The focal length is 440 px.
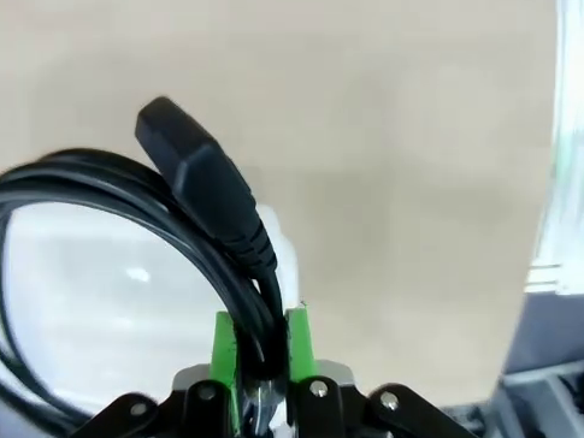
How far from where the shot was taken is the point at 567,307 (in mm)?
1575

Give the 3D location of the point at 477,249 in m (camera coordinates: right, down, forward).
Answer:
(0.194, 0.031, 0.429)

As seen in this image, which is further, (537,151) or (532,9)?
(537,151)

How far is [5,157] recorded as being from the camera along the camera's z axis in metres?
0.395

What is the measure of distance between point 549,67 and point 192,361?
0.501 m

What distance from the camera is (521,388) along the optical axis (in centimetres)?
169.1

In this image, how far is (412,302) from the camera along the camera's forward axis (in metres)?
0.456

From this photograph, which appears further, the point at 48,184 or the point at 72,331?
the point at 72,331

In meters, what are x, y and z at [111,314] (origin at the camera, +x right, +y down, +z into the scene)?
(-0.206, 0.109, 0.463)

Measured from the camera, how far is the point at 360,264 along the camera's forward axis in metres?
0.437

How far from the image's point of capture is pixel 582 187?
1.794 feet

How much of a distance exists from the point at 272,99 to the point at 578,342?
6.410 feet

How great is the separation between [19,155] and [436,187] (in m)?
0.425

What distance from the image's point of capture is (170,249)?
0.428 meters

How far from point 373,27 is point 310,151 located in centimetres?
12.5

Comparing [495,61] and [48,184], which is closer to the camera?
[48,184]

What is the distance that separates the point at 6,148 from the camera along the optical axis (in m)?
0.391

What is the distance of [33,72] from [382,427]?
0.428 metres

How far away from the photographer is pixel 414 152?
0.390 metres

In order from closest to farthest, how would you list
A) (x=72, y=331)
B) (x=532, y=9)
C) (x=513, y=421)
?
(x=532, y=9), (x=72, y=331), (x=513, y=421)

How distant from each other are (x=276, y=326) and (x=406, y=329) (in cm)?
36.9

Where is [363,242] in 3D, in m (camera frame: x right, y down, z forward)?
(0.070, 0.023, 0.428)

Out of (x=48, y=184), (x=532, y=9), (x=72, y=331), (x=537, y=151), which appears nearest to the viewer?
(x=48, y=184)
